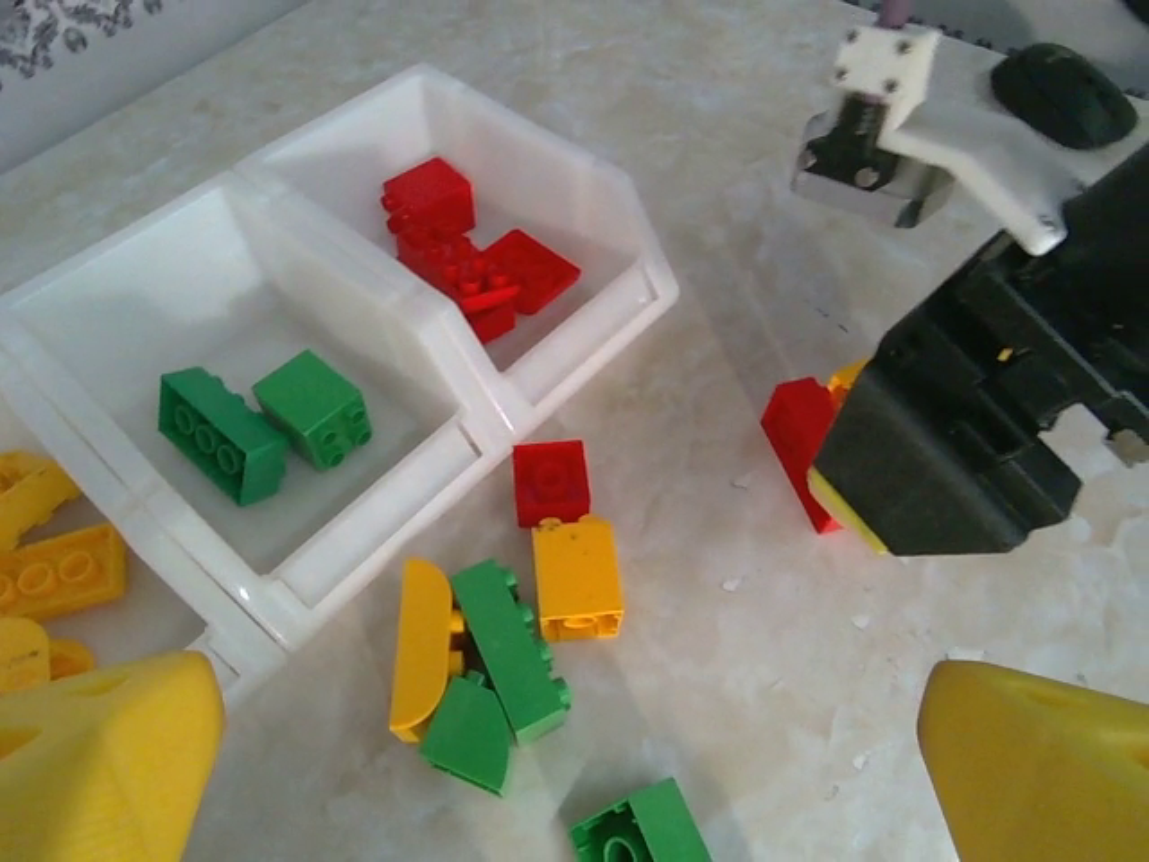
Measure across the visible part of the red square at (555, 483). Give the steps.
Actual span: about 3.2 cm
Edge pixels: (513, 487), (588, 481)
Span in pixels = sqrt((588 - 513)^2 + (487 - 481)^2) = 75 px
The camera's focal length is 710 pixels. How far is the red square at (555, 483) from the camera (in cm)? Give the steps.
Depth = focal length * actual span / span in pixels = 710 * 3.2 / 75 = 30.3 cm
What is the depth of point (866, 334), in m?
0.378
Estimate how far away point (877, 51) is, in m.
0.182
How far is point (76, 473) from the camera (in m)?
0.240
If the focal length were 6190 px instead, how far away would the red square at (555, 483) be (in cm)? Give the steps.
Depth = focal length * actual span / span in pixels = 6190 * 3.2 / 75 = 264.1 cm
